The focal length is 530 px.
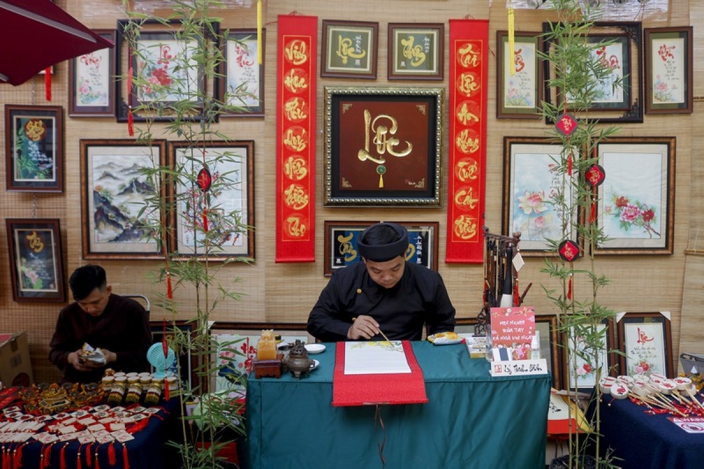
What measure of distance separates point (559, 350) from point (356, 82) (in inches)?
109

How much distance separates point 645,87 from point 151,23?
13.2ft

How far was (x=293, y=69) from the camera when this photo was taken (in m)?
4.19

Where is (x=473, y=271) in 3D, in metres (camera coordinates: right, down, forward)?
(1.02, 0.31, 4.41)

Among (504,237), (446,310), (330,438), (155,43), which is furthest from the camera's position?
(155,43)

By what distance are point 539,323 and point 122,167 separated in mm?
3636

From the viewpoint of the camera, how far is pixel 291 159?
4250mm

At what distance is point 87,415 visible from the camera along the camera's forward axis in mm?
2572

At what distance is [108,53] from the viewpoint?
4.25 metres

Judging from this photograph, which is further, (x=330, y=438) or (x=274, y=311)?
(x=274, y=311)

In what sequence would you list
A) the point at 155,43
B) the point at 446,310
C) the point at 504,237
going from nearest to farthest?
the point at 504,237
the point at 446,310
the point at 155,43

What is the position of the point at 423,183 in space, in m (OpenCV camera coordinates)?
(0.59, -0.42, 4.34)

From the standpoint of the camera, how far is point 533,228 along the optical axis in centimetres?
438

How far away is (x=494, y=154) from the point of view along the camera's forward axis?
4.38 m

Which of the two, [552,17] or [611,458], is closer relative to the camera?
[611,458]

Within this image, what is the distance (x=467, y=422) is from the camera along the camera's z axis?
2320 mm

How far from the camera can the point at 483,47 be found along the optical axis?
4.21m

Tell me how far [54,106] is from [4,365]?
2.07 m

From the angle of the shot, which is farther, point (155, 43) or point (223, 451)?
point (155, 43)

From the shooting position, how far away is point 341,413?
2.29 meters

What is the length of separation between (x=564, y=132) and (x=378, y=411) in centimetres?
154

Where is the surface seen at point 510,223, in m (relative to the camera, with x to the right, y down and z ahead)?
(1.31, -0.09, 4.38)

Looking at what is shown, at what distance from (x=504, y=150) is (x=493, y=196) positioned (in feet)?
1.26
